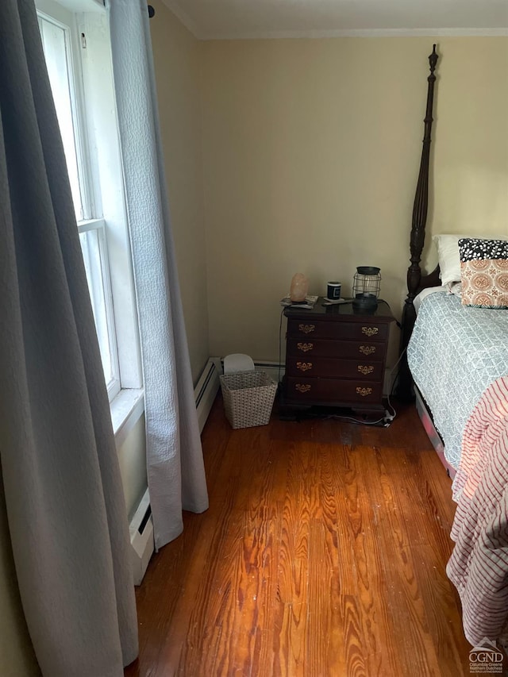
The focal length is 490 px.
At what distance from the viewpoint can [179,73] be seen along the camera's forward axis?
2309 mm

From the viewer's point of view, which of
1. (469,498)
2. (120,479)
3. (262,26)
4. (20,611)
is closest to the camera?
(20,611)

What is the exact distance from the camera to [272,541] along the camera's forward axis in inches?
74.9

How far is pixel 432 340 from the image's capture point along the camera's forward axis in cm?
232

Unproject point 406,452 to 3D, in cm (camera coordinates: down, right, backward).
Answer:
(58, 78, -251)

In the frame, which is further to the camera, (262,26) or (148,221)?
(262,26)

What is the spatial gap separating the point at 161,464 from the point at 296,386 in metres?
1.17

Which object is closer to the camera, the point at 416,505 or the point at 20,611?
the point at 20,611

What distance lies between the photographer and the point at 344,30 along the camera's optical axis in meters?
2.58

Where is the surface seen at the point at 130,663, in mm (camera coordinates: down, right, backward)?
(934, -355, -1415)

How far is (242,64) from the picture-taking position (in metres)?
2.71

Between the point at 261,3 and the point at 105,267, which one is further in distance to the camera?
the point at 261,3

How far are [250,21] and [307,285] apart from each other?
137 cm

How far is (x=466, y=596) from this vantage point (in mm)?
1343

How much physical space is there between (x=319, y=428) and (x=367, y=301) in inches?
29.8

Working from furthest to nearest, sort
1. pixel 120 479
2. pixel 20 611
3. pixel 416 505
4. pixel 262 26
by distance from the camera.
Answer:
pixel 262 26
pixel 416 505
pixel 120 479
pixel 20 611

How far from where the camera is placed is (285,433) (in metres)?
2.69

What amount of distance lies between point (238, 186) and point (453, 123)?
4.04ft

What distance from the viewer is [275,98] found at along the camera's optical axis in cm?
275

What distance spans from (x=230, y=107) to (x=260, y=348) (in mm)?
1445

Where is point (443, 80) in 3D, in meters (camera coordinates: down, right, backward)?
(-1.37, 1.01, -2.62)

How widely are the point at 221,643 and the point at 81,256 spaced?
122 centimetres

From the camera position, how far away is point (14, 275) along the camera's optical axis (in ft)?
2.74
